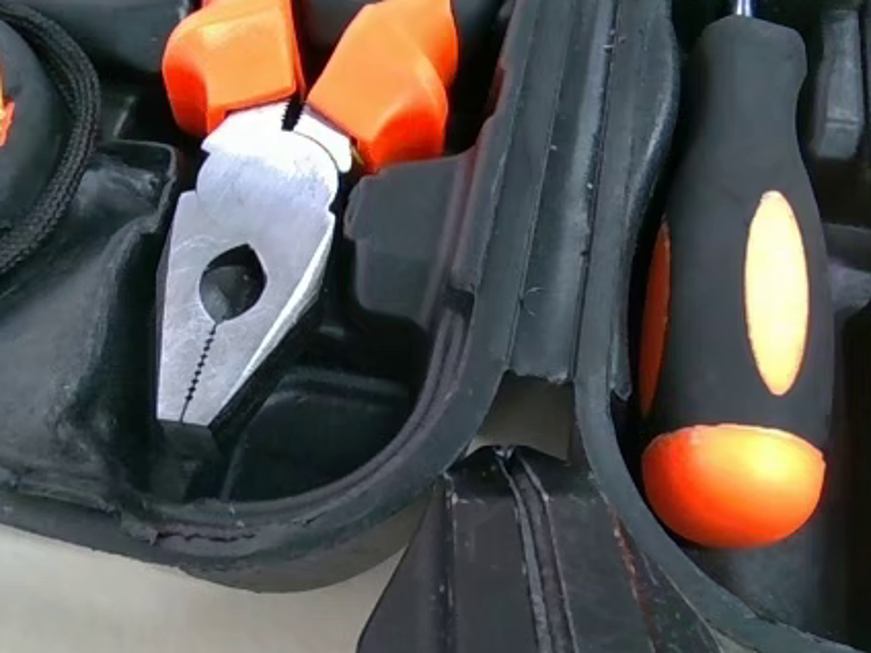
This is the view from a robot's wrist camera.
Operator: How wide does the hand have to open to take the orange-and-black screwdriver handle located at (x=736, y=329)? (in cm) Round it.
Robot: 2 cm.
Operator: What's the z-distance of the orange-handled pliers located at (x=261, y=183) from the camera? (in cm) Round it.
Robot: 11 cm.
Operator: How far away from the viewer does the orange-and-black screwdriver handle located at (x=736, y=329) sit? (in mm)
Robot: 105 mm.
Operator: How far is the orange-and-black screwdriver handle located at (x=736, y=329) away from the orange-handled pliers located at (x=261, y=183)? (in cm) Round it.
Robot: 7 cm.
